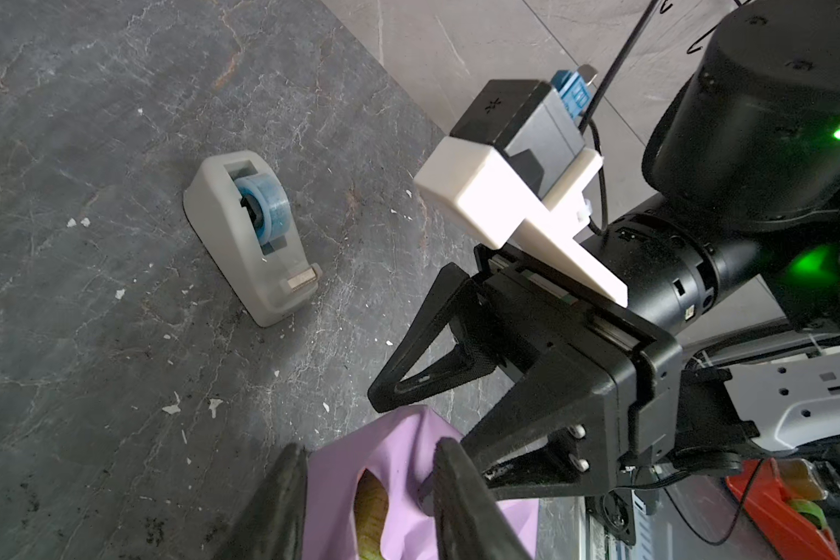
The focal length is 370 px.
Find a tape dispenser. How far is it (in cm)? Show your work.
Position in the image: (252, 245)
Endpoints: (213, 258), (290, 208)
Apparent span = √((290 − 213)² + (258 − 208)²) = 92 px
Real span ≈ 6.8 cm
Distance from the camera = focal length × real span / apparent span = 370 × 6.8 / 92 = 27.3 cm
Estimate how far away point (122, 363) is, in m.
0.219
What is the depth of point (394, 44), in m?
0.599
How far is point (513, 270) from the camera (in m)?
0.175
